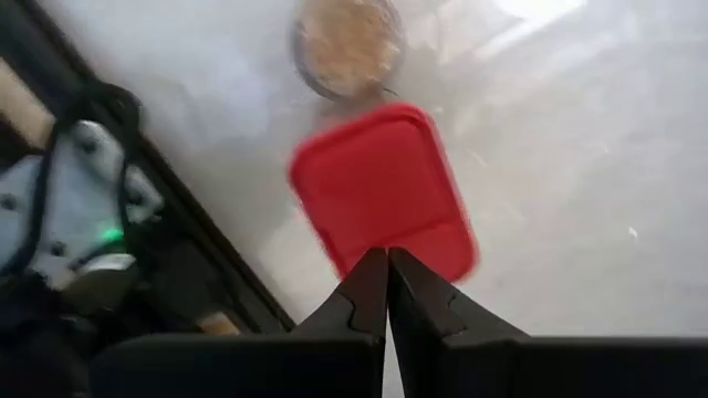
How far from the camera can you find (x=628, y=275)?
226mm

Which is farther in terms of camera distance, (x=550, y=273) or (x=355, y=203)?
(x=550, y=273)

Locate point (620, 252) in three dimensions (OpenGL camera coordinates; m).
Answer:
(0.163, -0.031, -0.220)

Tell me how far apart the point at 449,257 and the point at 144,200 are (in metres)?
0.148

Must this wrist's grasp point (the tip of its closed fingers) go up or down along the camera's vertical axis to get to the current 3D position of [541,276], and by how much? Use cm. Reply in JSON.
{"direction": "down", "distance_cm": 2.8}

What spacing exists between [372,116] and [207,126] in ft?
0.382

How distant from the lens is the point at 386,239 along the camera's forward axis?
0.377ft

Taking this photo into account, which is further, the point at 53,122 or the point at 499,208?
the point at 499,208

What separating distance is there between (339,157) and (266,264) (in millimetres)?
133

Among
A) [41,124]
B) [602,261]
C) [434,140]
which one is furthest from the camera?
[602,261]

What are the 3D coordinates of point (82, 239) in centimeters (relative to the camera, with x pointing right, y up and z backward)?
(-13.6, -1.9, -17.7)

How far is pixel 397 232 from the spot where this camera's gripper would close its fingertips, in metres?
0.011

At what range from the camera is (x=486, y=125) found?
0.623 ft

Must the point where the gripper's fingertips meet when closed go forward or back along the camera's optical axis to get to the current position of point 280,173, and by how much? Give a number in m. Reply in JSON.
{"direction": "forward", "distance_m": 0.088}

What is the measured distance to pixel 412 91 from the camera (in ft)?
0.600

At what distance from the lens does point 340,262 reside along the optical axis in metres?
0.118

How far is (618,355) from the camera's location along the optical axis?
0.034m

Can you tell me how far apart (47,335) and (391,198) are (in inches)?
4.15

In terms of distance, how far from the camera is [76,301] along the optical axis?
0.451ft

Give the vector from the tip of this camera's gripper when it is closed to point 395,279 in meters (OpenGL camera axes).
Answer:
(-0.001, 0.001, 0.024)

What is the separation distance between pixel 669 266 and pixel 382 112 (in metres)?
0.235

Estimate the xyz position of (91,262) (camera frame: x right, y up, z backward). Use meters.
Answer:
(-0.135, -0.031, -0.180)

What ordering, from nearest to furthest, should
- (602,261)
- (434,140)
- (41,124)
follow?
1. (434,140)
2. (41,124)
3. (602,261)

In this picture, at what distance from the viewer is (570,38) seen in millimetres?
175

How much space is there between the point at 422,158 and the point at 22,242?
20.0cm

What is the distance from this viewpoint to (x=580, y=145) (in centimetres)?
19.5

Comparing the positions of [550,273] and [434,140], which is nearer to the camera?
[434,140]
